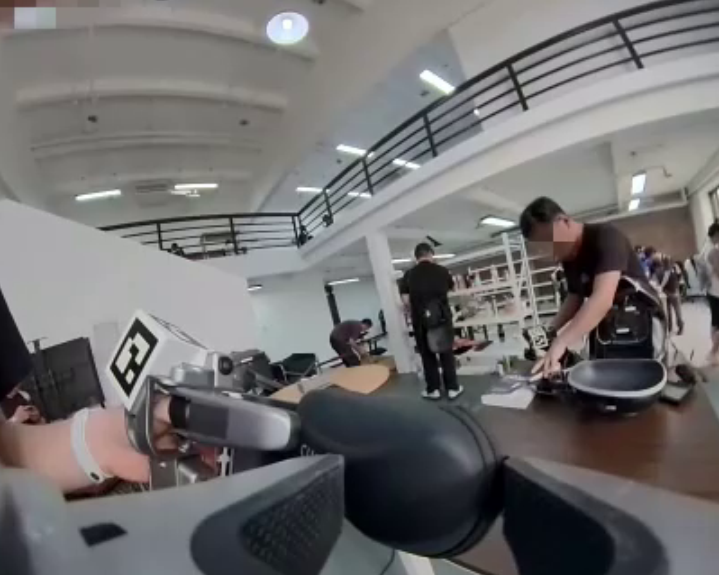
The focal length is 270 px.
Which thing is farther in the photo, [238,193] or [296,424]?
[238,193]

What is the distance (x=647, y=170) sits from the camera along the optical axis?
239.9cm

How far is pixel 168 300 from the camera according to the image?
10.136 ft

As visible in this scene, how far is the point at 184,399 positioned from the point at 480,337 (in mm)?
4327

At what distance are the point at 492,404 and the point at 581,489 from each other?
1.031 meters

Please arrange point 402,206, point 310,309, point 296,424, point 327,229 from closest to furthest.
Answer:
1. point 296,424
2. point 402,206
3. point 327,229
4. point 310,309

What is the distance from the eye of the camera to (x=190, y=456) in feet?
0.671

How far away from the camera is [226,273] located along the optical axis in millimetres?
3952

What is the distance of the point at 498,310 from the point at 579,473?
3.681 m

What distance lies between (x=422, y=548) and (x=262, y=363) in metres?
3.228

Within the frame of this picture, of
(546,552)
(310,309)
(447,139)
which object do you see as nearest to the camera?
(546,552)

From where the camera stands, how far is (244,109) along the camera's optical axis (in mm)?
4618

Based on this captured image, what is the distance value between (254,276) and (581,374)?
5.522 metres

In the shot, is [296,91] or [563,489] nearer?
[563,489]

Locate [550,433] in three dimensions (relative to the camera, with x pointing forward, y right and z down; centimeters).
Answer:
(59.1, 54.8, 42.1)

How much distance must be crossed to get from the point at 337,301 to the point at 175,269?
371.1 cm

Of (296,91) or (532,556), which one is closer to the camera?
(532,556)

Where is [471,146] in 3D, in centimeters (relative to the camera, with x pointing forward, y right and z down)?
(277.5, 118.0, -162.3)

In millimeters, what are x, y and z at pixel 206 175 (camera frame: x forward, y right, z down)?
(6040, -3568, -2608)

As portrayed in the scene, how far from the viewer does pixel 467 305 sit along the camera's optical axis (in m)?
3.764

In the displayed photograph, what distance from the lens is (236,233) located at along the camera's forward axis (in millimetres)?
5590

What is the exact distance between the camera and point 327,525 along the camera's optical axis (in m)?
0.074

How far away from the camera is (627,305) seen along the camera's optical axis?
0.791m
